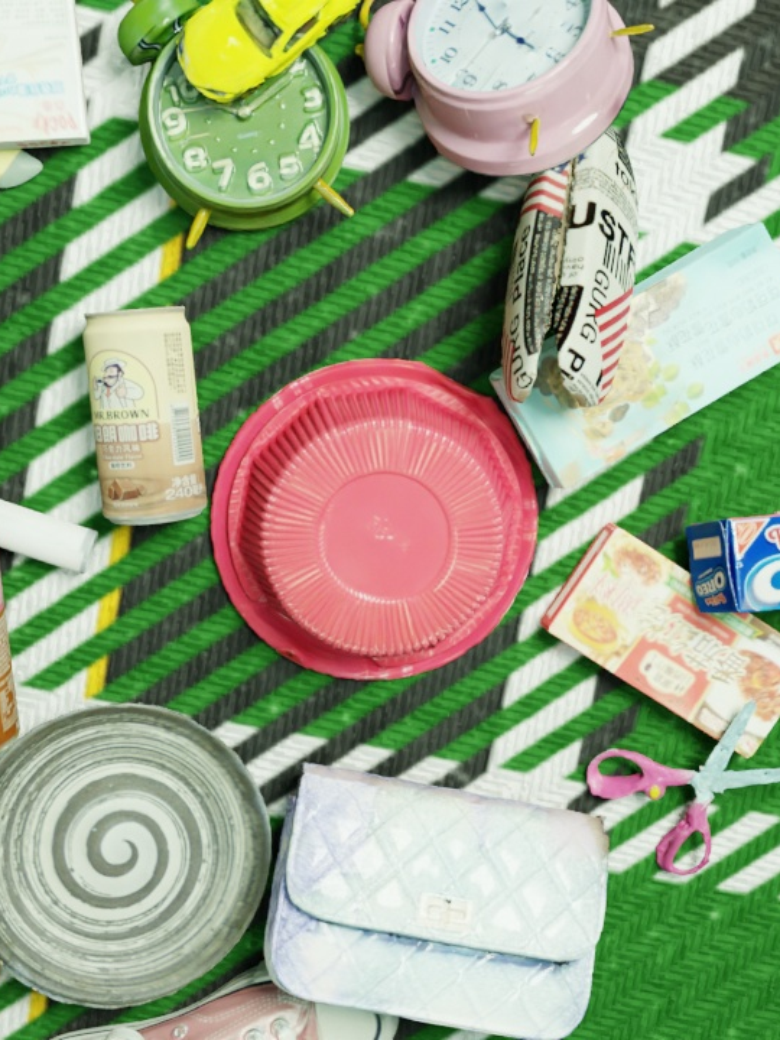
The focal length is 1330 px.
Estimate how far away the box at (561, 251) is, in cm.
71.0
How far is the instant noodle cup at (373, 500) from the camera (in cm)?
75.2
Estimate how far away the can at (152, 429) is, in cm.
73.4
